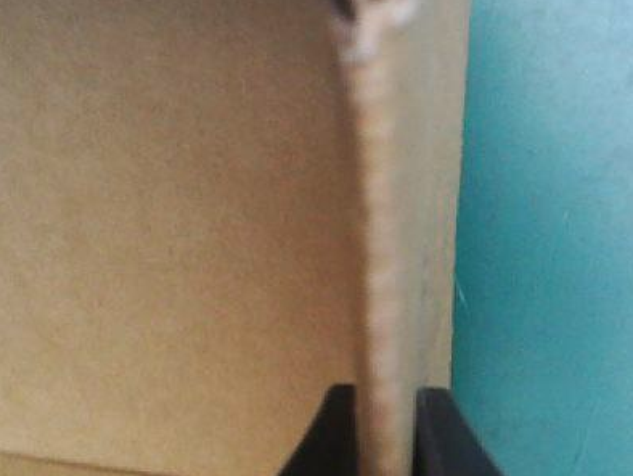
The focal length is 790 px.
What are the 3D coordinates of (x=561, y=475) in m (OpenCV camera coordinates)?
(0.068, 0.066, 0.217)

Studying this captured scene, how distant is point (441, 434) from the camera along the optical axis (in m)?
0.100

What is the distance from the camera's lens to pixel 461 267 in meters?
0.216

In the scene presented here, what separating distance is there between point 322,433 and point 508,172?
12.7cm

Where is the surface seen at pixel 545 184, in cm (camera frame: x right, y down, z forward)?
(6.1, -1.4, 20.8)

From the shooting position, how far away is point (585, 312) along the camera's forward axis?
210 millimetres

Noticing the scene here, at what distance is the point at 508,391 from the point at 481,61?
9.1 cm

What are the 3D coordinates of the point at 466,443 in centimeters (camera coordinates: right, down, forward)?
(1.9, 2.6, 9.9)

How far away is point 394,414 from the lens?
0.306 ft

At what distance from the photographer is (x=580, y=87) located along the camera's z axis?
20.3cm

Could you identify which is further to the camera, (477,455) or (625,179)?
(625,179)

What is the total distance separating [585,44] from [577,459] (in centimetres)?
11.2

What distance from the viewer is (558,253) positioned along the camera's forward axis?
0.209 metres

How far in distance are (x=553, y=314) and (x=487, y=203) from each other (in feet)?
0.115

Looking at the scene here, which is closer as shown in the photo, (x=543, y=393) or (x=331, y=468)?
(x=331, y=468)

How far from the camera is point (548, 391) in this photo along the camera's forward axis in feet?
0.705

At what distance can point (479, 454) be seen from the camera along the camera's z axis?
9.6cm

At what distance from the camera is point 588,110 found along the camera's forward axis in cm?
20.3

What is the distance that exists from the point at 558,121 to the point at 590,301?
4.9cm

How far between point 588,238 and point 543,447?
60 mm
